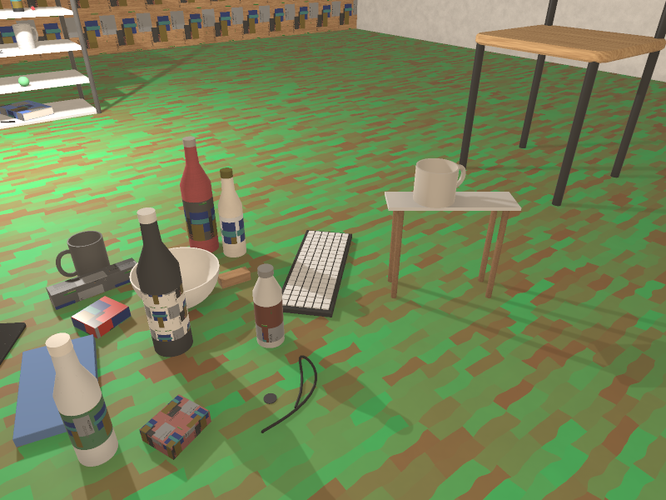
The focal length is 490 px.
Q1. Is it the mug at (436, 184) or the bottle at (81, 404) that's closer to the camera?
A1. bottle

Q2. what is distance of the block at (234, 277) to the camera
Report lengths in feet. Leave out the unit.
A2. 3.9

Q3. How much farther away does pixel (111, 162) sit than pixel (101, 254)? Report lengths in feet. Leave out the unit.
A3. 2.3

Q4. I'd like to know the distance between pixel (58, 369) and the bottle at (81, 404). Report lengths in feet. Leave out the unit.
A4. 0.2

